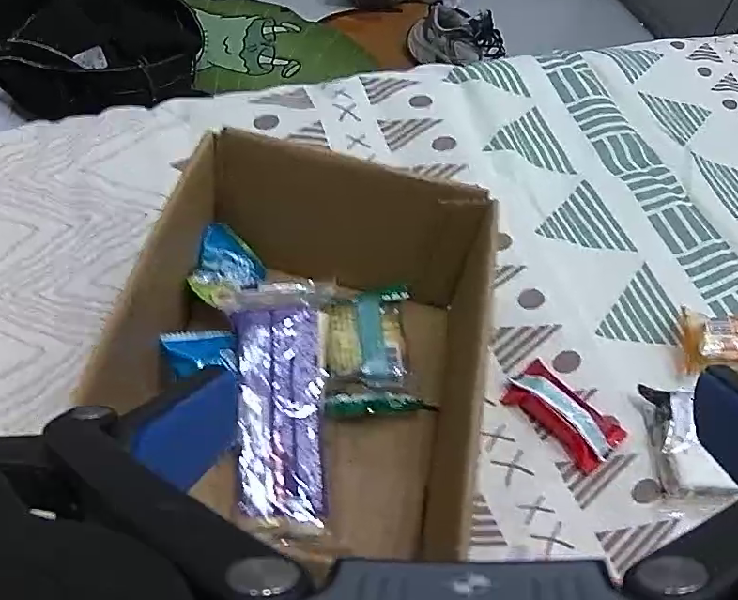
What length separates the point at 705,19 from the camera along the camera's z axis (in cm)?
138.7

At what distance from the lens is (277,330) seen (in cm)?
33.5

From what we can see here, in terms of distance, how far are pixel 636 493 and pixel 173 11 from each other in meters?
1.031

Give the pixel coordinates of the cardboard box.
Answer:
(467, 331)

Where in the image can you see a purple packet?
(278,416)

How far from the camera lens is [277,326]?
1.104 feet

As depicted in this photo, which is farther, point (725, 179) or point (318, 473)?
point (725, 179)

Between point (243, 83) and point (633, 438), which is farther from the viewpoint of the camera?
point (243, 83)

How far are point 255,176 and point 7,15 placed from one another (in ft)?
2.643

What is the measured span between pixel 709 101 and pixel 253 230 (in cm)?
45.3

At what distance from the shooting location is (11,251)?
38.4 cm

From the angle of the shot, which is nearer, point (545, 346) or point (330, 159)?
point (330, 159)

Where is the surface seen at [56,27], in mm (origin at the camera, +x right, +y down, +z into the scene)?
(-449, -359, 855)

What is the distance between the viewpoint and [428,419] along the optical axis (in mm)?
367

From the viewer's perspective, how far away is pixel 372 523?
32.9 cm

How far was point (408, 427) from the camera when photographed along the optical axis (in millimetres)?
363

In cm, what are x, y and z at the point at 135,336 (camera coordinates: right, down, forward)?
(-10.3, 1.8, 29.6)

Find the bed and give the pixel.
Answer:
(663, 103)

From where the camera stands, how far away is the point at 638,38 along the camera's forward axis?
1.510 meters
